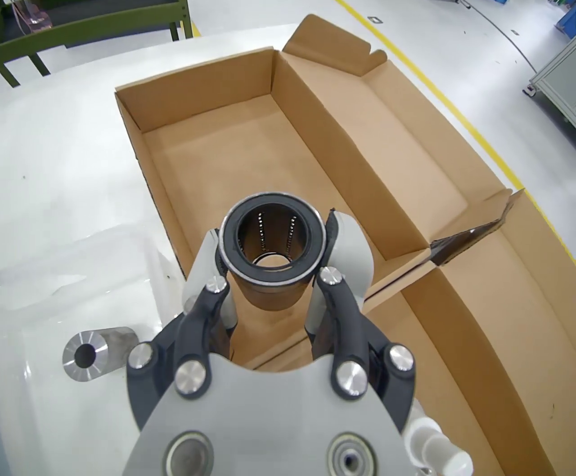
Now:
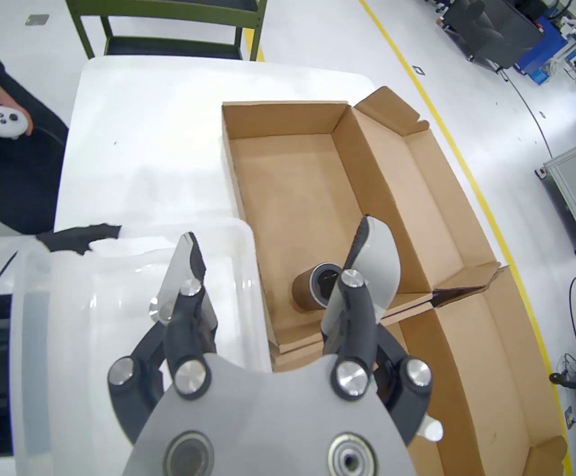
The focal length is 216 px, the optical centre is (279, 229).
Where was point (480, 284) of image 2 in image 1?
[492, 220]
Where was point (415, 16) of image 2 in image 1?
out of view
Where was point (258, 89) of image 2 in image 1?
hidden
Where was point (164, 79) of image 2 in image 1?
[70, 90]
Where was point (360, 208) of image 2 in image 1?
[323, 169]
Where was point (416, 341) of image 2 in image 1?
[426, 311]
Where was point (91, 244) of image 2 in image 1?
out of view
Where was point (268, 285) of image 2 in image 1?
hidden
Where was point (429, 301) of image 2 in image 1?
[429, 259]
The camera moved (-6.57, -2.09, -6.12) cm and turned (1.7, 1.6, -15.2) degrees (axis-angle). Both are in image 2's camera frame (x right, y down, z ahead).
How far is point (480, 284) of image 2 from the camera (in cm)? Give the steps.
Same point in image 1: (492, 220)
Lens distortion: too large to triangulate
Estimated depth ≈ 24.7 cm
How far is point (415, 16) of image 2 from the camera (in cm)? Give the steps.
Same point in image 1: out of view, so can't triangulate
Estimated depth ≈ 231.3 cm
